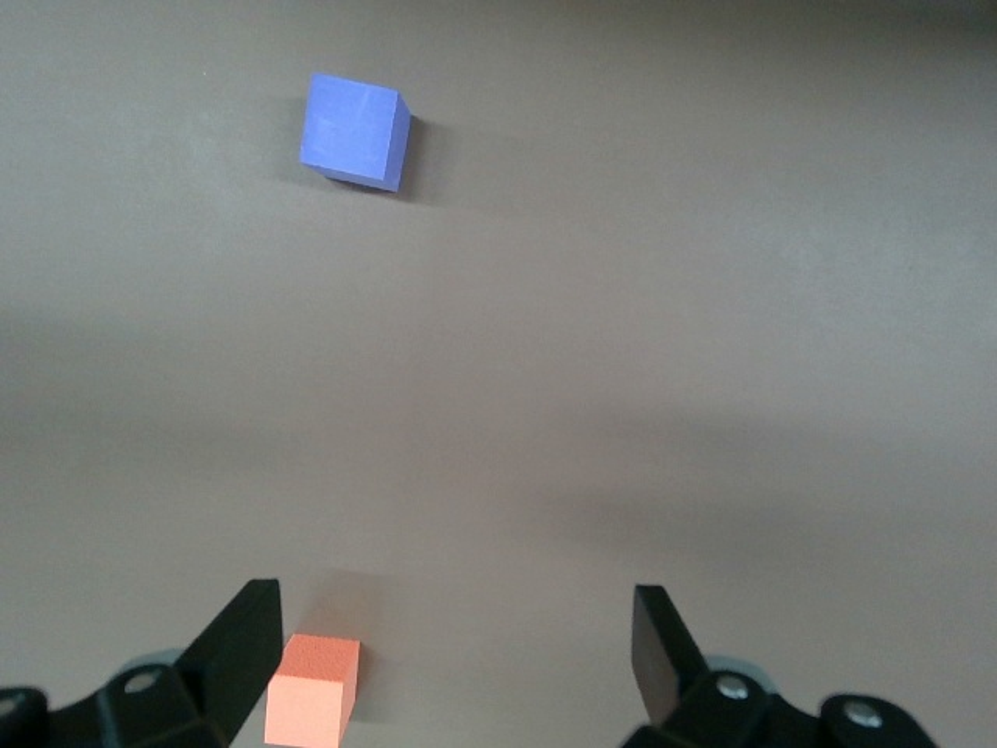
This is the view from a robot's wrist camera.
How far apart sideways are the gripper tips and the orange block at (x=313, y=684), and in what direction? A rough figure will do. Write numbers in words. Fourteen centimetres left.
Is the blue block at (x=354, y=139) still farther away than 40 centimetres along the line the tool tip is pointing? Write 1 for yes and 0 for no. 0
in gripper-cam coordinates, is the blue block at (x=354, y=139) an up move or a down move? Up.
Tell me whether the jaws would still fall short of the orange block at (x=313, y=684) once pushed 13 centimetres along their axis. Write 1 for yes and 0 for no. 1
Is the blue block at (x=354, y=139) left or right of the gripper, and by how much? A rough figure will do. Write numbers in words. Nine centimetres left.
